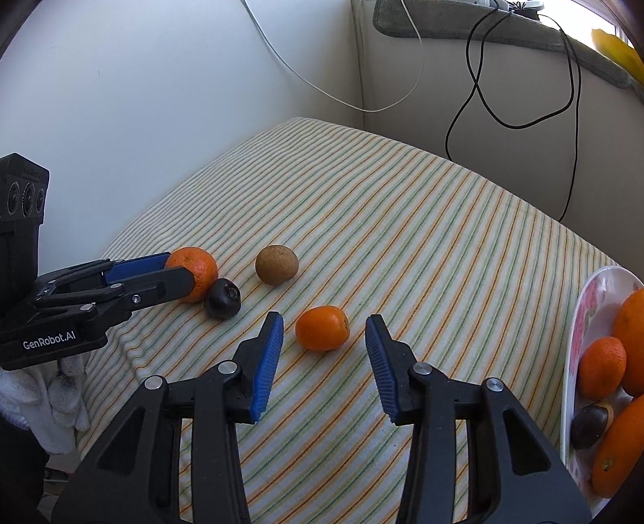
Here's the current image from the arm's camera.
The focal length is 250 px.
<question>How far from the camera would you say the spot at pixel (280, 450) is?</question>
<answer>~9.7 cm</answer>
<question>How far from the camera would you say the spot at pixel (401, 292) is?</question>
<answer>~14.2 cm</answer>
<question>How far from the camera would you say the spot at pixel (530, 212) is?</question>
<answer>~16.1 cm</answer>
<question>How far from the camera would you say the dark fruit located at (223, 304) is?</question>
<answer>~13.9 cm</answer>
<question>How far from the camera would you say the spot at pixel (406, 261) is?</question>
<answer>~15.4 cm</answer>
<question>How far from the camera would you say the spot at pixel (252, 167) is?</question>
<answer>~25.0 cm</answer>
